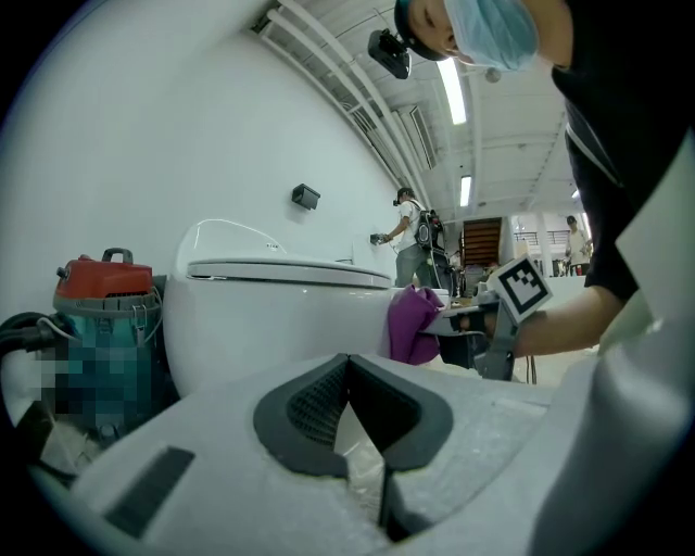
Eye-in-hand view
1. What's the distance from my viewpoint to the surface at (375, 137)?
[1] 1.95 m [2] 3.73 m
[1]
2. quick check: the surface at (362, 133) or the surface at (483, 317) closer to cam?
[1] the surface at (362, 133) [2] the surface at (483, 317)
[2]
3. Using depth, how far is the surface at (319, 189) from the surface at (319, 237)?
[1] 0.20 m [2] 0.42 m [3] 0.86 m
[2]
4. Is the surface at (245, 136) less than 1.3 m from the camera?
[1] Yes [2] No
[1]
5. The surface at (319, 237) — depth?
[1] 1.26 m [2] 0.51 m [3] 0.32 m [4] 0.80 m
[1]
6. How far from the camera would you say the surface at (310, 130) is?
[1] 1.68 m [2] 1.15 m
[2]
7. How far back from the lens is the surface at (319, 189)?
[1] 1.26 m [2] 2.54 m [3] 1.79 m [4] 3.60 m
[1]
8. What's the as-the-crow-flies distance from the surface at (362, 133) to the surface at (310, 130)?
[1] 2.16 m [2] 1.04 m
[2]
